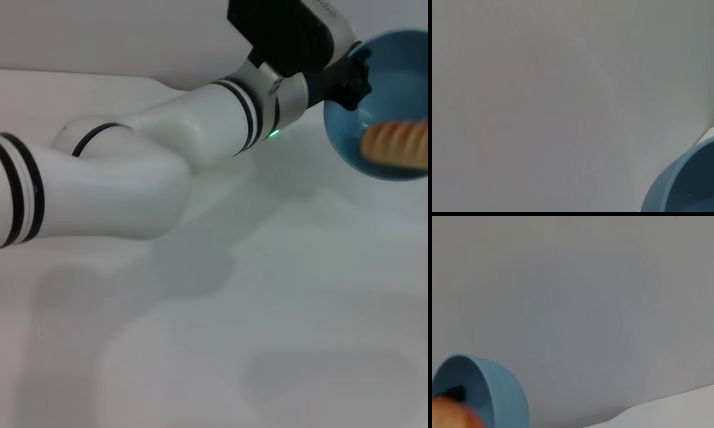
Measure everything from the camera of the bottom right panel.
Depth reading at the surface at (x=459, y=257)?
Around 0.449 m.
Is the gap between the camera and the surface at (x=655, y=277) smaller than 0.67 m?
Yes
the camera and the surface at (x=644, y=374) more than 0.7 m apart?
No
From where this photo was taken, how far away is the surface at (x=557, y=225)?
The camera is 0.404 m from the surface at (x=557, y=225).
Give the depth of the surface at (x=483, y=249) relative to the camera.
Looks like 0.437 m.
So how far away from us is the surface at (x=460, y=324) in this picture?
That's 0.505 m.
